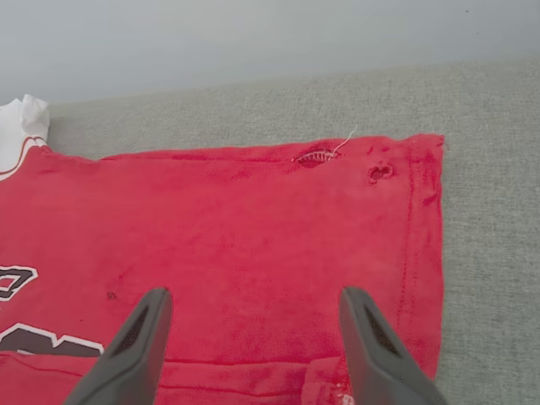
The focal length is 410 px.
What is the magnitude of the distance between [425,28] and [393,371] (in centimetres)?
45.0

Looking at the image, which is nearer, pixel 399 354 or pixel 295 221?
pixel 399 354

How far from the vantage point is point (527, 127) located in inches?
9.73

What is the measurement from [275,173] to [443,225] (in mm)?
98

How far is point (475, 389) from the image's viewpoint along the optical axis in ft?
0.534

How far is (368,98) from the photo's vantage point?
0.964ft

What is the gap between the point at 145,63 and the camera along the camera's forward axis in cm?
53.4

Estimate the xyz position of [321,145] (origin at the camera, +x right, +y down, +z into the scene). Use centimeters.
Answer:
(3.1, -3.4, 25.6)

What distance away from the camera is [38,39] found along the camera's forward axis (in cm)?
52.8

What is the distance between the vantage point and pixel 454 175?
23.2 cm

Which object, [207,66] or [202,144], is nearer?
[202,144]

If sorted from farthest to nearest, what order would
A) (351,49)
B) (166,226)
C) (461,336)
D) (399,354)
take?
(351,49) > (166,226) > (461,336) > (399,354)

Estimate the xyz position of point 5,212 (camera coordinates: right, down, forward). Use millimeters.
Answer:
(-197, 7, 297)

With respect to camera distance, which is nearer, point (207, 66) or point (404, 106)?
point (404, 106)

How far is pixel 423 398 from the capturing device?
0.074 m

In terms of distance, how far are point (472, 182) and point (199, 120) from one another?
0.192 metres

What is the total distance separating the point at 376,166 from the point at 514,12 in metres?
0.307

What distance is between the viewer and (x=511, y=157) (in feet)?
0.769

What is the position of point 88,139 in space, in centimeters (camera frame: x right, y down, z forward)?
(-15.0, -5.2, 33.7)

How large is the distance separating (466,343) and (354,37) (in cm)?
38.0

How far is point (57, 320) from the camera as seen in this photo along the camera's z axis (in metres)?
0.221

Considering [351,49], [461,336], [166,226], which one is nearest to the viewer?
[461,336]

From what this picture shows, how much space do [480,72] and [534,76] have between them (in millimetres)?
32
